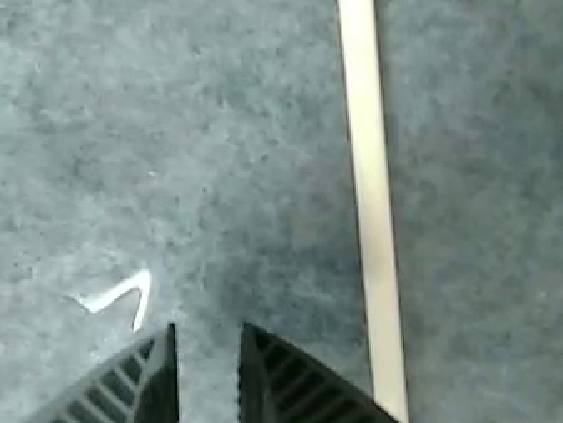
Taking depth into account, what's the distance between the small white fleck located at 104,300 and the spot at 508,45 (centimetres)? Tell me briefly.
Straight-line distance, the small white fleck located at 104,300 to the spot at 508,45: 8.4 cm.

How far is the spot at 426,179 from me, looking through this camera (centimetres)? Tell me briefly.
Measured from the camera, the spot at 426,179 is 13.5 cm away.

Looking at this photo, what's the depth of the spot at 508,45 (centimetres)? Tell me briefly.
Measured from the camera, the spot at 508,45 is 13.2 cm away.

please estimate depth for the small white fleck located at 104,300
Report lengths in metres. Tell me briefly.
The small white fleck located at 104,300 is at a depth of 0.138 m.

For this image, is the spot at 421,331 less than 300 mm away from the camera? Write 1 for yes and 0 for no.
1

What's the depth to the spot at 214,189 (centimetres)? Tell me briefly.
From the viewpoint of this photo, the spot at 214,189 is 13.5 cm away.

